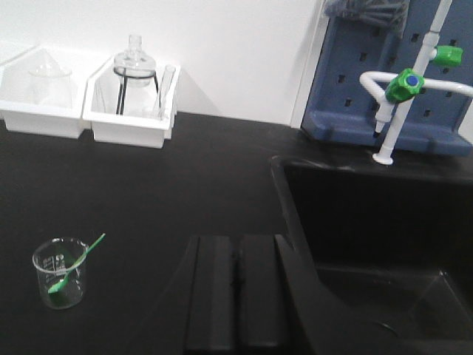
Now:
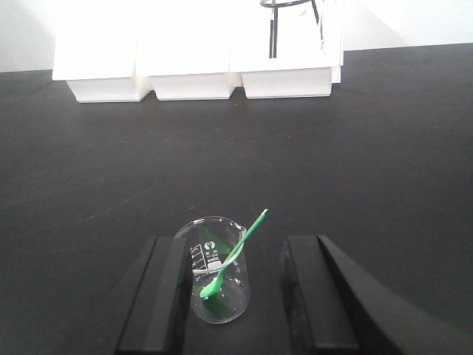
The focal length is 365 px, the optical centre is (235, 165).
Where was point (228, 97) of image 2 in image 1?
[77, 137]
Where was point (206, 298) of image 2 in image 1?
[53, 293]
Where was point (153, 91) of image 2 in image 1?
[3, 121]
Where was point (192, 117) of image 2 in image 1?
[42, 152]
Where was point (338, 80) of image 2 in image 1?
[169, 137]
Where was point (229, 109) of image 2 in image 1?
[77, 149]
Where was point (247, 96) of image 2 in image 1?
[95, 139]
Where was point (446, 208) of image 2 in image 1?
[218, 235]
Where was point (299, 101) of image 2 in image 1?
[138, 150]
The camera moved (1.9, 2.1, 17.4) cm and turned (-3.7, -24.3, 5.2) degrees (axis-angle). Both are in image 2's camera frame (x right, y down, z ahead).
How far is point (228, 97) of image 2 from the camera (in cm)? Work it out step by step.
Match in image 1: (77, 137)
Lens distortion: small
With the camera's turn undone = (77, 137) rotated by (3.7, 24.3, -5.2) degrees = (237, 123)
Disparity in y = 123 - 97 = 26 px
Pixels from centre = 123 - 165 = -42 px
Depth = (focal length * move down - pixels from centre * move ahead) / disparity = (365 * 2.1 - (-42) * 17.4) / 26 = (766.5 - (-730.8)) / 26 = 1497.3 / 26 = 57.6 cm
